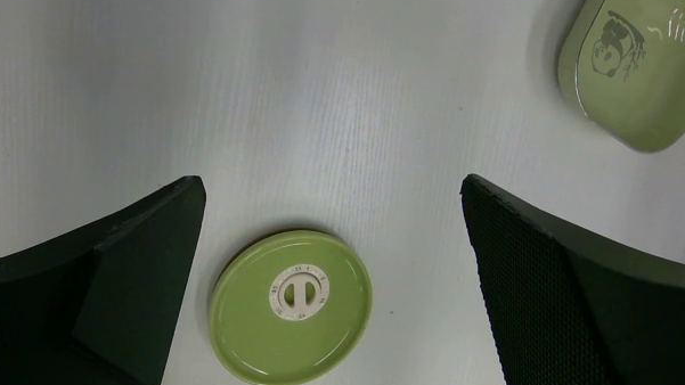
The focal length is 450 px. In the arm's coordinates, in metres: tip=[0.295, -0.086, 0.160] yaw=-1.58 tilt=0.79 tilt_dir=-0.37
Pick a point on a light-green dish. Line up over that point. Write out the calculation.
Light-green dish: pixel (622, 54)
Spot straight below the gripper: (255, 129)
Offset right in the picture ≈ 0.308 m
Offset up in the picture ≈ 0.048 m
Picture right, in the arm's axes = (cos(yaw), sin(yaw)) = (cos(-1.58), sin(-1.58)) = (-0.009, -1.000)
Picture up, in the arm's axes = (-sin(yaw), cos(yaw)) = (1.000, -0.009)
Move = offset right * picture right + offset up * picture up = 0.308 * (-0.009, -1.000) + 0.048 * (1.000, -0.009) = (0.045, -0.308) m
Target = tip + move = (0.295, -0.086) + (0.045, -0.308) = (0.340, -0.394) m
Distance to move = sqrt(0.045^2 + (-0.308)^2) = 0.311 m
Already lined up (within 0.02 m)? 0.311 >= 0.02, so no
